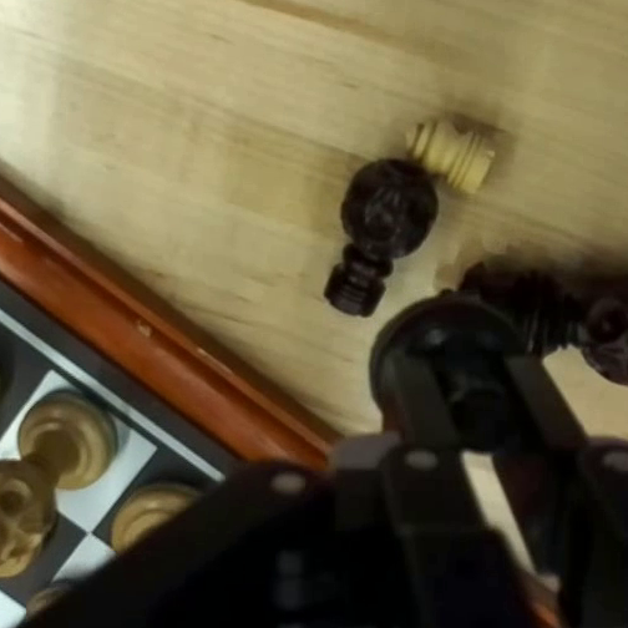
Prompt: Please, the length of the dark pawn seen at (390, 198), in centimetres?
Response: 4.8

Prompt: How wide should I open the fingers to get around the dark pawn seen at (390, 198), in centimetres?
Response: 2.0

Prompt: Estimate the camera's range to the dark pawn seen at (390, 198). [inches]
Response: 9.6

